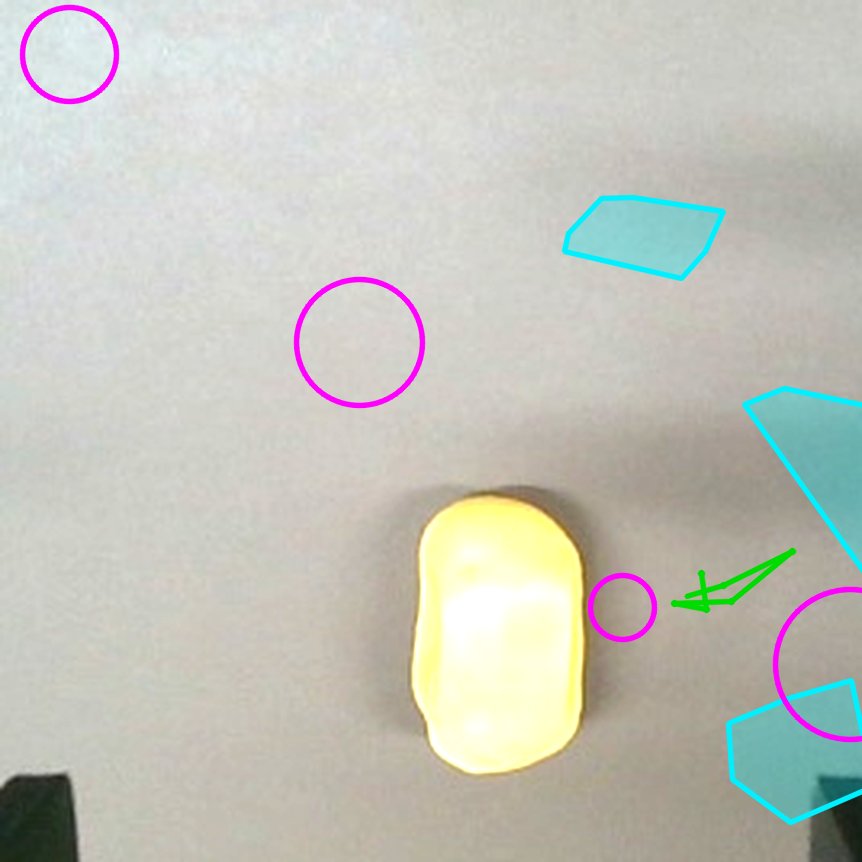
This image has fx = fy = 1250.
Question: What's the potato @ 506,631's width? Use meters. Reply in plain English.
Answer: 0.053 m wide.

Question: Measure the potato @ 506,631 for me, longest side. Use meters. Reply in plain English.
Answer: Around 0.090 m long.

